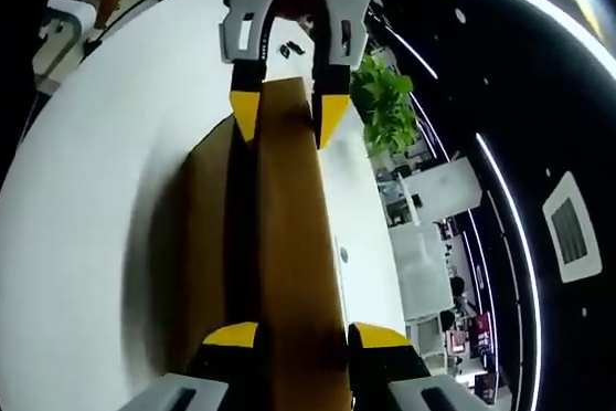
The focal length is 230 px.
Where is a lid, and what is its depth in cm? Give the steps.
Location: (290, 228)
Opposite edges: (261, 278), (335, 269)
Span in pixels = sqrt((335 - 261)^2 + (278 - 269)^2) = 75 px
Actual span: about 3.8 cm
Distance from the camera = focal length * actual span / span in pixels = 230 * 3.8 / 75 = 11.7 cm
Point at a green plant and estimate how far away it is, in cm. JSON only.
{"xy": [385, 105], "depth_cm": 60.9}
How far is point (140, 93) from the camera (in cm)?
21.4
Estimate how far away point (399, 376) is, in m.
0.060
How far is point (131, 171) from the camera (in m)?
0.193
